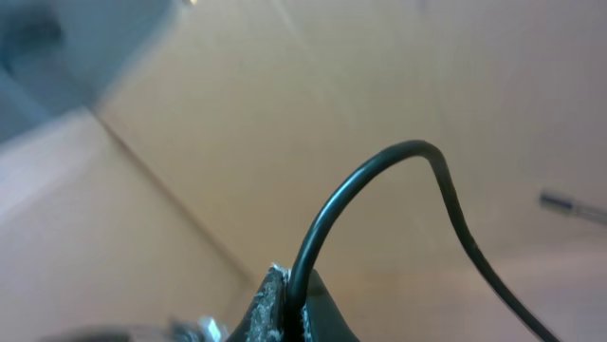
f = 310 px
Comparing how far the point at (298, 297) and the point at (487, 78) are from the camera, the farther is the point at (487, 78).
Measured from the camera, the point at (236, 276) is 112.8 centimeters away.
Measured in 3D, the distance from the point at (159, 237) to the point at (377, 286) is 68.9 centimeters.
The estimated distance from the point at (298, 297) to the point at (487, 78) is 50.0 centimeters.
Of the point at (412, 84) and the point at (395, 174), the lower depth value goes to the point at (412, 84).
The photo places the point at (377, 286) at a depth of 80.2 centimeters.
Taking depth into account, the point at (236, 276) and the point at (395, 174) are 77.2 centimeters apart.
